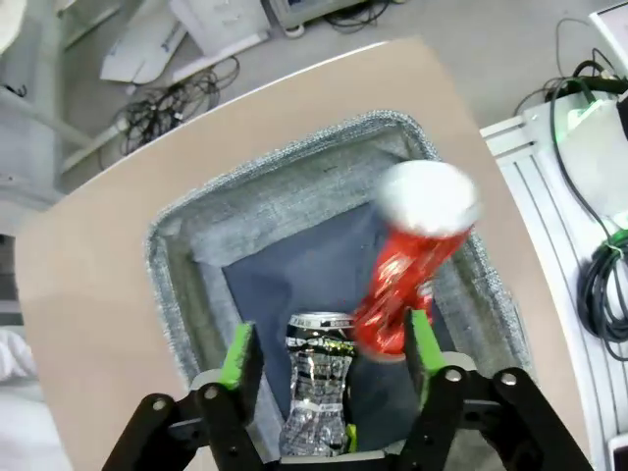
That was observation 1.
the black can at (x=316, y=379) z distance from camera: 0.247 metres.
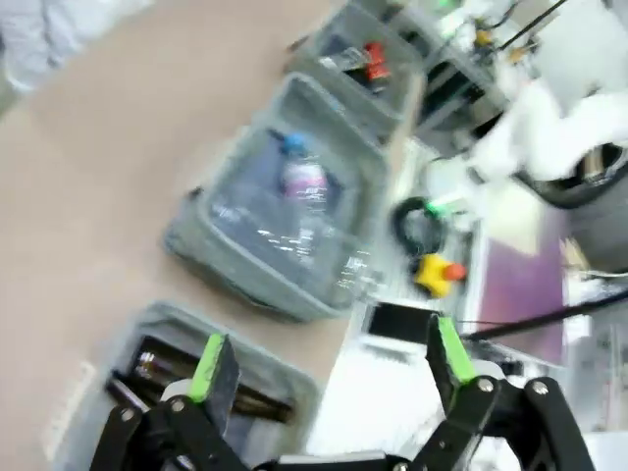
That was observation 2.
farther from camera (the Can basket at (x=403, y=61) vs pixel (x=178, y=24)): The Can basket at (x=403, y=61).
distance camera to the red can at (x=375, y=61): 0.716 metres.
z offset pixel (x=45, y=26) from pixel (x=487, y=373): 0.295 metres.
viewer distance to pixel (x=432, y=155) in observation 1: 0.220 metres.
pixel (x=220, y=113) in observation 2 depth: 0.510 metres.
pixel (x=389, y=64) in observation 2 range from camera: 0.767 metres.
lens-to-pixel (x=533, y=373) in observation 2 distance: 0.780 metres.
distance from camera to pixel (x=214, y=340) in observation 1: 0.285 metres.
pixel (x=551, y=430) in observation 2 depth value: 0.068 metres.
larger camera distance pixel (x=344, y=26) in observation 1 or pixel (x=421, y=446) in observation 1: Pixel (x=344, y=26) in observation 1.
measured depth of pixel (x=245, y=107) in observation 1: 0.344 metres.
